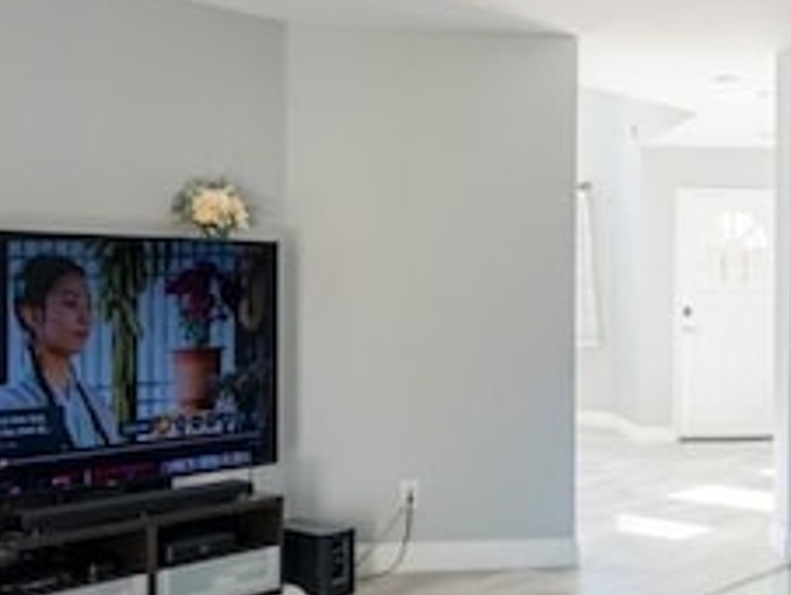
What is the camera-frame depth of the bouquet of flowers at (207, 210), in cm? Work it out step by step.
Edges: (171, 206), (251, 206)
True span across the view: about 31.3 cm
Span in the image = 251 - 171 = 80 px
Focal length: about 1210 px
Depth = focal length * true span / span in the image = 1210 * 31.3 / 80 = 473.4 cm
